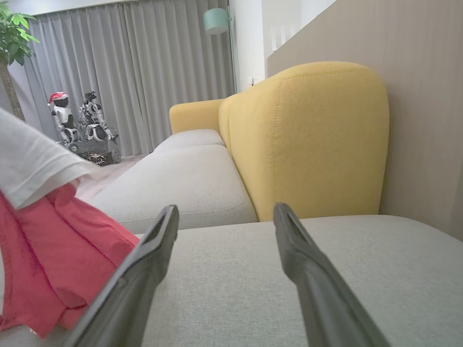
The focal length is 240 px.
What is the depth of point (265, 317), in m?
0.26
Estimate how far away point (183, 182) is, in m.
0.81
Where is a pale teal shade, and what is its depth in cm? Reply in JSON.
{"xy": [216, 20], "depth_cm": 277.4}
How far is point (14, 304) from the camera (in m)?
0.22
